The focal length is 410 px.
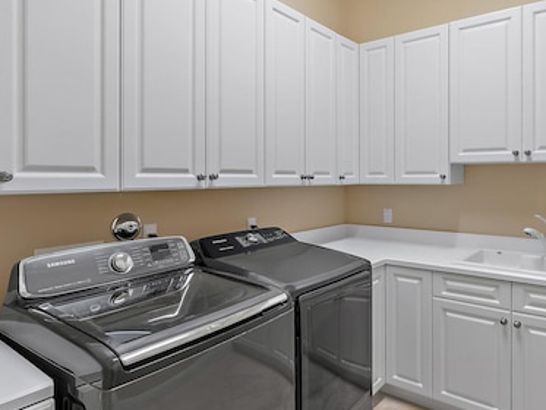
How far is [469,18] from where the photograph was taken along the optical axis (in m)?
2.45

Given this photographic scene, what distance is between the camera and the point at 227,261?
1964 millimetres

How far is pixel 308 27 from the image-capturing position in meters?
2.46

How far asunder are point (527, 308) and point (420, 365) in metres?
0.74

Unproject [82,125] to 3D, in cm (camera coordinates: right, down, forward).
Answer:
(-65, -28, 150)

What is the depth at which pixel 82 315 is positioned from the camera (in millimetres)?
1372

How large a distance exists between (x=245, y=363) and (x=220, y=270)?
58 cm

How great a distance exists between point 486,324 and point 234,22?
2.05 m

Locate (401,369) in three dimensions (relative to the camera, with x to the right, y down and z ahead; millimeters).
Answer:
(805, 1010, 2472)

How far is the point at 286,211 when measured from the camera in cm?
286

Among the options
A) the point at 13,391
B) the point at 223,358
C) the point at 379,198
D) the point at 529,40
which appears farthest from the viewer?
the point at 379,198

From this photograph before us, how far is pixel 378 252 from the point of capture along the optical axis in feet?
8.85

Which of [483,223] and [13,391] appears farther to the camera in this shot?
[483,223]

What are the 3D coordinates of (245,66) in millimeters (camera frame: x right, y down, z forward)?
(-129, -703, 2054)

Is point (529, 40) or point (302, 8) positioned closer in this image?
point (529, 40)

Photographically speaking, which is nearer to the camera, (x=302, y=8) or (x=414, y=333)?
(x=414, y=333)

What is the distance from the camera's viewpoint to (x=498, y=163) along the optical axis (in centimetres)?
236

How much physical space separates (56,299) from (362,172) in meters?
2.09

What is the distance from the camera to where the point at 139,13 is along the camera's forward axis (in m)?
1.62

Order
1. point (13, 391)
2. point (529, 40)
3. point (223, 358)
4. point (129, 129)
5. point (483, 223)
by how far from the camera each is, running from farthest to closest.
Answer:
1. point (483, 223)
2. point (529, 40)
3. point (129, 129)
4. point (223, 358)
5. point (13, 391)

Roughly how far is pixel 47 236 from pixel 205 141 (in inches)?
29.0

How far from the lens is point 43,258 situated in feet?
5.05

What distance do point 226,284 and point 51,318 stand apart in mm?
577
